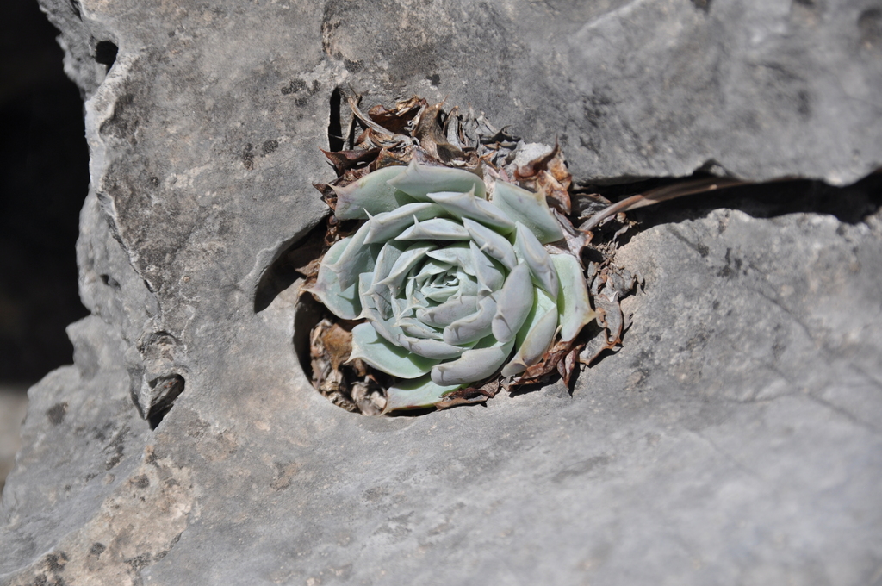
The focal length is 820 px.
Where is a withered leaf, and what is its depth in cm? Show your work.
Position in the image: (350, 158)
Edge pixels: (329, 159), (379, 151)
Span in pixels = sqrt((379 - 329)^2 + (159 - 151)^2) = 51 px
Real span: about 1.9 cm
Depth = focal length * real span / span in pixels = 820 * 1.9 / 51 = 30.5 cm
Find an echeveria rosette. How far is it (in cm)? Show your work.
Position in the image: (448, 281)
Edge pixels: (332, 246), (591, 318)
Span in pixels = sqrt((591 - 332)^2 + (318 - 246)^2) = 269 px
Real span: about 9.6 cm
Depth = focal length * real span / span in pixels = 820 * 9.6 / 269 = 29.3 cm
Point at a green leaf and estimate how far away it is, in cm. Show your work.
Position in the image: (437, 181)
Edge pixels: (392, 179), (483, 183)
Span in pixels = sqrt((483 - 392)^2 + (183 - 179)^2) = 91 px
Real span: about 3.2 cm
Depth = focal length * real span / span in pixels = 820 * 3.2 / 91 = 28.8 cm
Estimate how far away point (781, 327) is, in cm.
26.2
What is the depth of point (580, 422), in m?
0.28
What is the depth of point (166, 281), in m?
0.32
